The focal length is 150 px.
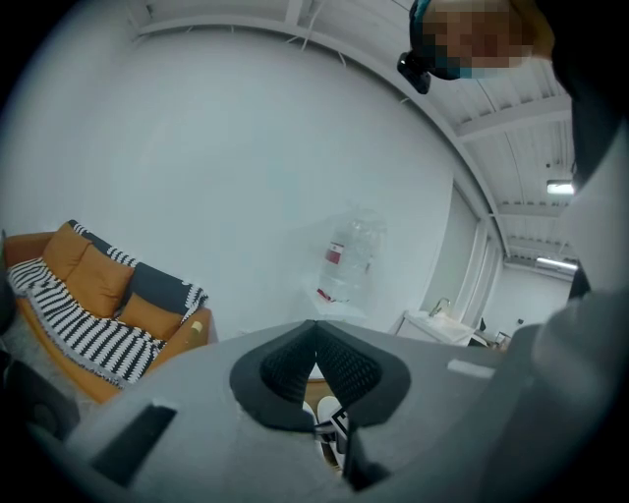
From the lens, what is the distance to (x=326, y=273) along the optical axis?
2.517 feet

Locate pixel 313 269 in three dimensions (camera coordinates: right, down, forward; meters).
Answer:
(-0.013, 0.127, 0.931)

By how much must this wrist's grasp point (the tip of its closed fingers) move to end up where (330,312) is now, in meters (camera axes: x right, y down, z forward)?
(0.067, 0.251, 0.568)

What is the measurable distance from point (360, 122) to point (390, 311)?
1.590 m

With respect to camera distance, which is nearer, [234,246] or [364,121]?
[234,246]

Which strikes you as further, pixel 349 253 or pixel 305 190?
pixel 305 190

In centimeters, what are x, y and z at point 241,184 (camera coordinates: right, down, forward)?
(-41.7, -37.1, 74.9)

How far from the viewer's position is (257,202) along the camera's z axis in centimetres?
78.9

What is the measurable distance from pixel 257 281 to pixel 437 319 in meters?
2.014

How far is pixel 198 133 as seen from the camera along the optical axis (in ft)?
2.032

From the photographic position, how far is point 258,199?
2.588 ft

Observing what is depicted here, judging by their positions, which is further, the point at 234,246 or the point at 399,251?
the point at 399,251

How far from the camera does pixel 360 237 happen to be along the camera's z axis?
2.392 feet

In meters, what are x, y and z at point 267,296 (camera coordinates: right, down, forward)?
(-0.294, 0.291, 0.879)

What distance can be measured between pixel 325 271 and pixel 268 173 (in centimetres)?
64.4

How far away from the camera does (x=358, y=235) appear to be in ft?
2.396

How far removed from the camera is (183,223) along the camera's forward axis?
68.5 cm

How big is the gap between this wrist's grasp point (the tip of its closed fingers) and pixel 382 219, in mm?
779

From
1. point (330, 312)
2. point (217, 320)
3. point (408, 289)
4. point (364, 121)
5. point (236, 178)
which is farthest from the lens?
point (408, 289)

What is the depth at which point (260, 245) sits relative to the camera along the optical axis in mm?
827

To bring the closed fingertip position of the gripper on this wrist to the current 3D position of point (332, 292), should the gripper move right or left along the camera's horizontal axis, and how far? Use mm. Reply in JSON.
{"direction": "right", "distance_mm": 84}

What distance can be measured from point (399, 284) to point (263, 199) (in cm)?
124.4

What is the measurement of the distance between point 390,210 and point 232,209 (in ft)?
3.554

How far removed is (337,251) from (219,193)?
0.731 meters

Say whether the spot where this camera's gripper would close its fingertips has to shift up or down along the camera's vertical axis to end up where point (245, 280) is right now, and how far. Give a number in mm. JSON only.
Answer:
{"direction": "down", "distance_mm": 132}

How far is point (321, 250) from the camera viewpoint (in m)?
0.928

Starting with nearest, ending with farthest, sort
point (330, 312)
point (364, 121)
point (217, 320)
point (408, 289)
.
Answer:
point (330, 312) < point (217, 320) < point (364, 121) < point (408, 289)
